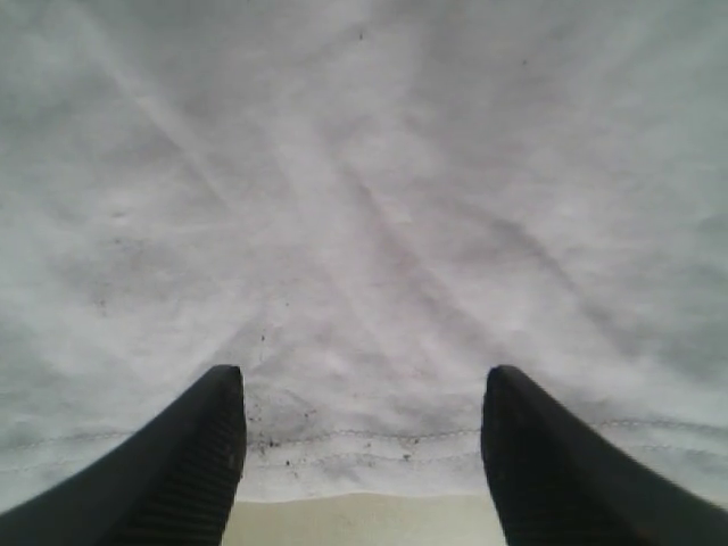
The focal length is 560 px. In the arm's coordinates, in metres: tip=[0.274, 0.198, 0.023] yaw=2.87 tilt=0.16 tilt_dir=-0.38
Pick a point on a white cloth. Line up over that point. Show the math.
White cloth: at (367, 204)
Spot straight below the gripper: (389, 322)
Gap right in the image ~ -0.007 m
Gap up in the image ~ 0.033 m
Image right, in the arm's axes = (cos(yaw), sin(yaw)) = (cos(2.87), sin(2.87)) = (-0.963, 0.268)
Image up, in the arm's axes = (-sin(yaw), cos(yaw)) = (-0.268, -0.963)
Move = gap right * image right + gap up * image up = -0.007 * (-0.963, 0.268) + 0.033 * (-0.268, -0.963) = (-0.002, -0.034) m
New position = tip + move = (0.274, 0.198) + (-0.002, -0.034) = (0.272, 0.164) m
Length of the move = sqrt((-0.002)**2 + (-0.034)**2) = 0.034 m
Lined up to begin with (within 0.02 m)? 0.034 >= 0.02, so no
